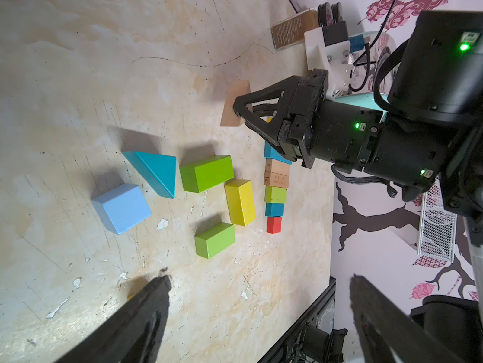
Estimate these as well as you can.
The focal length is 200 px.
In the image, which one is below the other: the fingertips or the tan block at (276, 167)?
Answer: The fingertips
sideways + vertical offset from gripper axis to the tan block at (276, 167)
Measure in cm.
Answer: Right 4.2 centimetres, then down 8.0 centimetres
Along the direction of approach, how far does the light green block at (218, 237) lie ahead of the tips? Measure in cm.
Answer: 14.0 centimetres
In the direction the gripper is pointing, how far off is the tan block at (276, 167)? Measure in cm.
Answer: 29.9 centimetres
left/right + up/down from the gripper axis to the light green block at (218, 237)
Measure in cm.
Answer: Left 4.9 centimetres, then down 10.1 centimetres
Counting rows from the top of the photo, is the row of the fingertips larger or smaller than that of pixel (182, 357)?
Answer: Smaller
